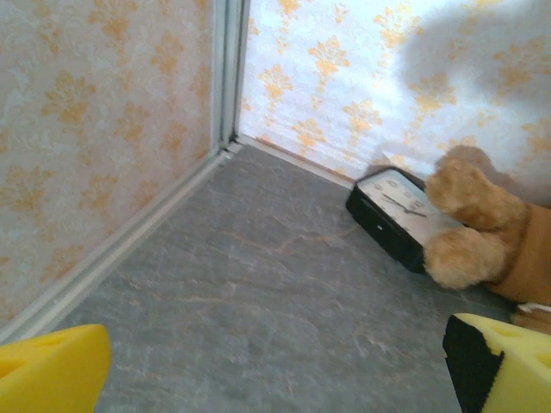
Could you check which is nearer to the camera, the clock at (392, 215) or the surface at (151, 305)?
surface at (151, 305)
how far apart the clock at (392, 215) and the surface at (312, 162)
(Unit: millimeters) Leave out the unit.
171
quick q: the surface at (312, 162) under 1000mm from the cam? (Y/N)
Y
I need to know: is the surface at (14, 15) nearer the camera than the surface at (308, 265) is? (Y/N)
Y
